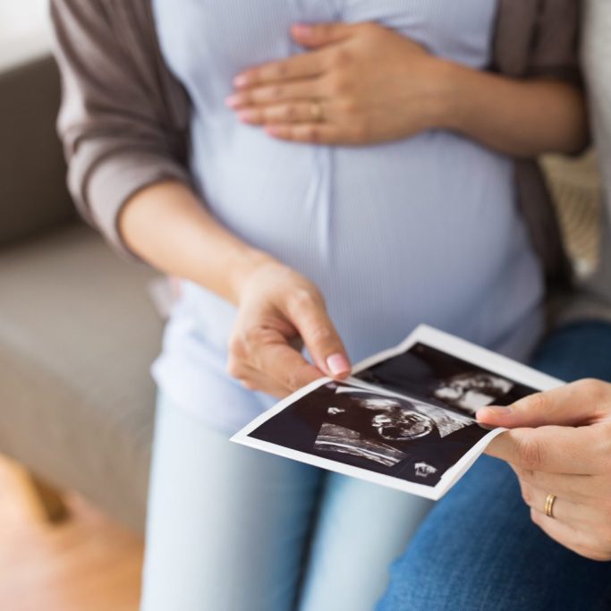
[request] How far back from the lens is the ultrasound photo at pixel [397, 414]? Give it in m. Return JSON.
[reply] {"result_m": 0.653}
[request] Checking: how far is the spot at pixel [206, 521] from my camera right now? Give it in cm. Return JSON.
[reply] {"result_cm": 76.0}
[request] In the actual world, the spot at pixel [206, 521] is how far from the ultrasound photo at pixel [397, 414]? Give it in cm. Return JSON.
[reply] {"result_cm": 16.8}
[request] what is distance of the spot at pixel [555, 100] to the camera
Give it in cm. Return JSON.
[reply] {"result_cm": 85.0}
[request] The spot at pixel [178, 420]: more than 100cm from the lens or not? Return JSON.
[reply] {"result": false}
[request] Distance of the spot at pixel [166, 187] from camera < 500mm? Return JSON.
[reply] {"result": false}
